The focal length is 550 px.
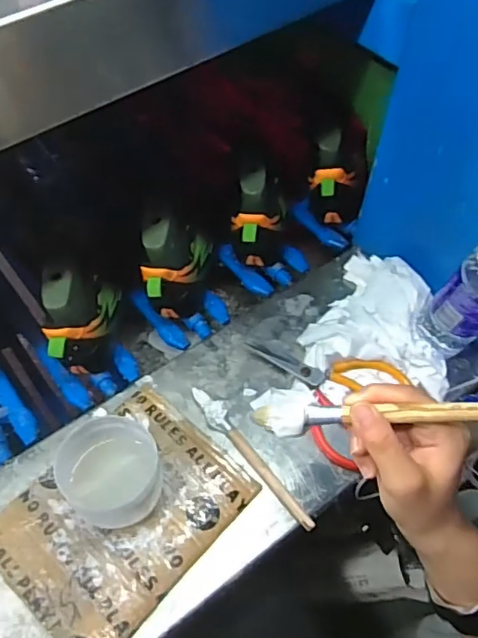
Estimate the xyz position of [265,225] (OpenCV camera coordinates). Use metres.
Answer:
(0.033, -0.119, 0.719)

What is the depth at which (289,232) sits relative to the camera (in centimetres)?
92.7

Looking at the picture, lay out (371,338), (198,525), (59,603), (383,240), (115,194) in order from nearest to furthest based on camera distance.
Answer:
(59,603), (198,525), (371,338), (383,240), (115,194)

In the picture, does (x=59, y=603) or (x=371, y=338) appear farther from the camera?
(x=371, y=338)

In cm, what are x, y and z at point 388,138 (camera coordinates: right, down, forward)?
(16.7, -20.1, 63.9)

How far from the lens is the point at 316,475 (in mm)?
587

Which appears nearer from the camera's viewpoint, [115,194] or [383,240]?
[383,240]

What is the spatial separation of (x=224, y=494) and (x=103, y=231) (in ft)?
1.475

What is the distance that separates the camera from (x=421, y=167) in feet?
2.041

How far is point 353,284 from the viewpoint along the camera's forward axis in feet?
2.455

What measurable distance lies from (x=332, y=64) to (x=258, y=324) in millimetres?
376

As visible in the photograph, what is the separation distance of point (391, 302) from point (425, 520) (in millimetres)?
387

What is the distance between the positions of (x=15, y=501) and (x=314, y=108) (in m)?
0.659

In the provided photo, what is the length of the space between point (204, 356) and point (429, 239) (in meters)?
0.302

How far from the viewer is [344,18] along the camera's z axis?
0.740 metres

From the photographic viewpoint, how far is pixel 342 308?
0.701 metres

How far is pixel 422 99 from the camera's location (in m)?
0.578

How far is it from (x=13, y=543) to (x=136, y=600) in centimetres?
13.6

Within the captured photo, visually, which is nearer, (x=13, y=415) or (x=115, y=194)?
(x=13, y=415)

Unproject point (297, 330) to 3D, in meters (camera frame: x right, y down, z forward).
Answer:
(0.073, 0.016, 0.695)

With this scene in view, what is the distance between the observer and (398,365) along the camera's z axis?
64.9 centimetres

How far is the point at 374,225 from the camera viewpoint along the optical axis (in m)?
0.727

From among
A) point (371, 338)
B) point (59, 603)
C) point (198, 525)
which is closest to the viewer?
point (59, 603)
